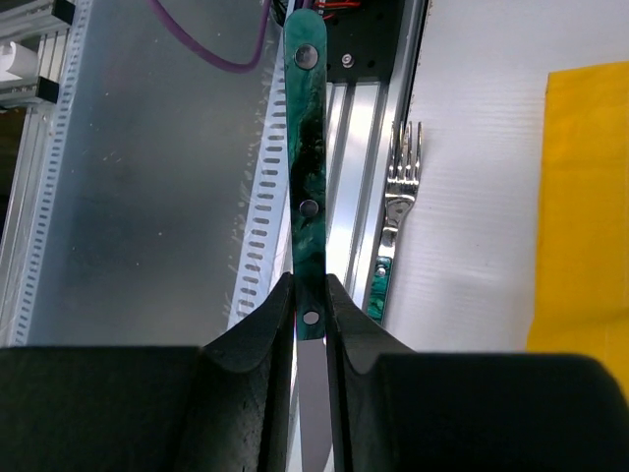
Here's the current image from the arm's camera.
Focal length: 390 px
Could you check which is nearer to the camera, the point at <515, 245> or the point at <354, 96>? the point at <515, 245>
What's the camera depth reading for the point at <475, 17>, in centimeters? 28.0 centimetres
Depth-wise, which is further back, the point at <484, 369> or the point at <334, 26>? the point at <334, 26>
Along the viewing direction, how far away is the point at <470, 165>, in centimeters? 27.1 centimetres
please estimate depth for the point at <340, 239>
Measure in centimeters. 31.3 centimetres
